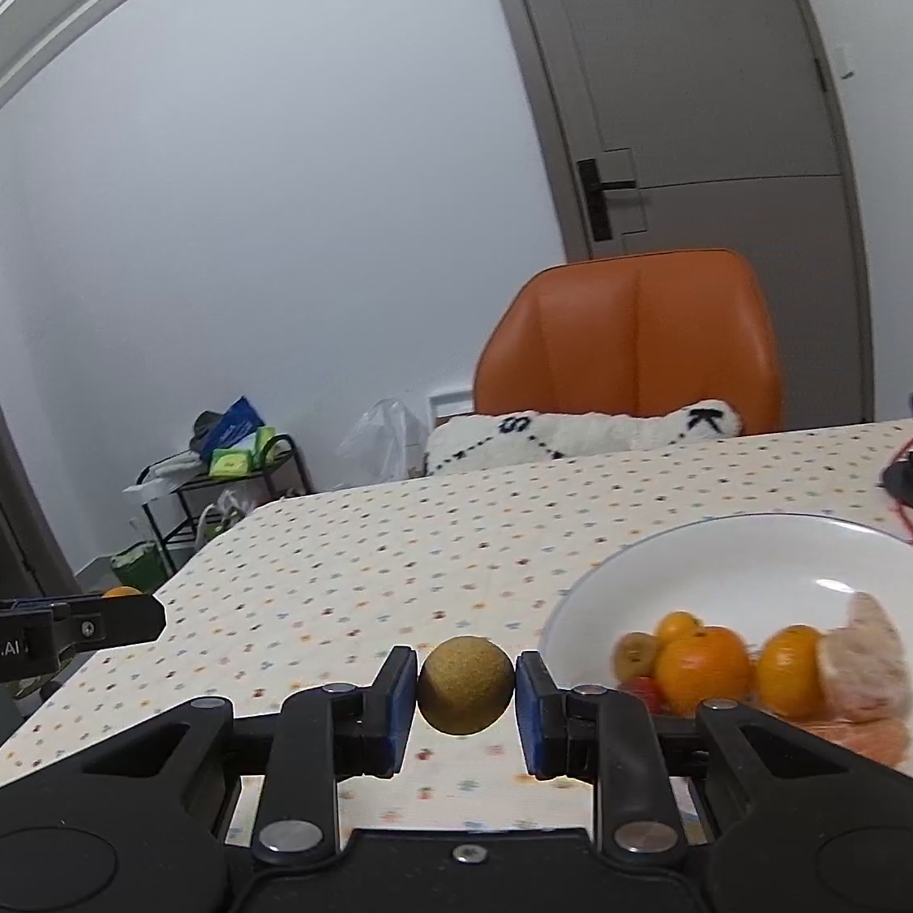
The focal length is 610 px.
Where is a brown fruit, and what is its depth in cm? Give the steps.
Location: (465, 686)
Edge pixels: (466, 636), (466, 735)
Span in pixels = 735 - 636 = 99 px
Real span: about 2.2 cm
Distance = focal length * real span / span in pixels = 610 * 2.2 / 99 = 13.6 cm
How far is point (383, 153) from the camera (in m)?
1.521
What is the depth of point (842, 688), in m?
0.184
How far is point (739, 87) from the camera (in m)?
1.215
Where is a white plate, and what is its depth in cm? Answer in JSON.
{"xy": [761, 550], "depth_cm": 30.4}
